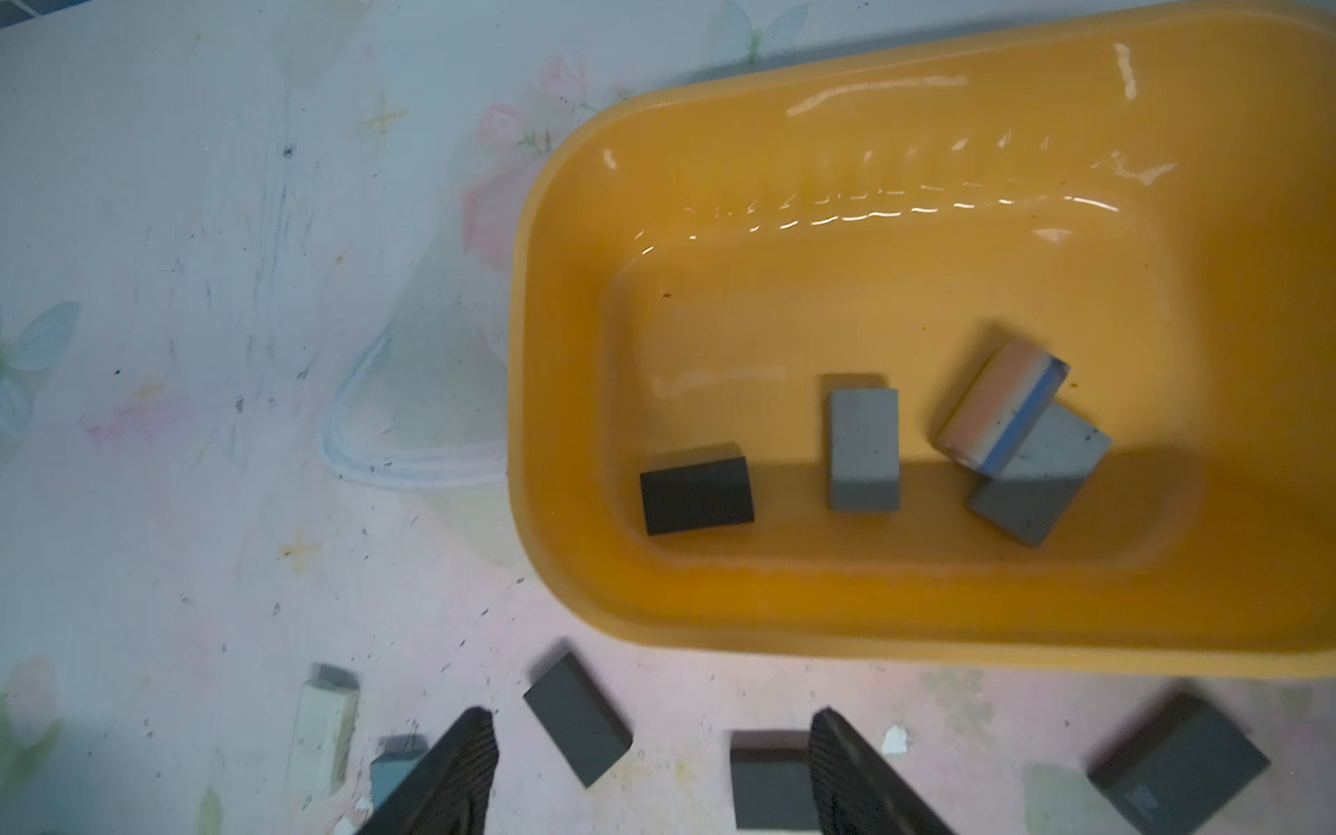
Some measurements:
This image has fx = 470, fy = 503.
Prompt: What's the as-the-crow-flies distance from the grey-blue eraser located at [1032, 491] to the dark grey eraser located at [865, 410]? Roughly is fine. Answer in a sentence.
Response: They're about 63 mm apart.

Prompt: How far from the camera would you say the dark grey eraser located at [865, 410] is? Roughly is fine. Answer in a sentence.
Response: The camera is 177 mm from the dark grey eraser located at [865, 410].

Prompt: How wide does the grey-blue eraser located at [1032, 491] measure? Roughly is fine. Tell me briefly.
Response: Looks like 25 mm.

Prompt: Does the width of the dark grey eraser located at [865, 410] exceed 47 mm?
Response: Nope.

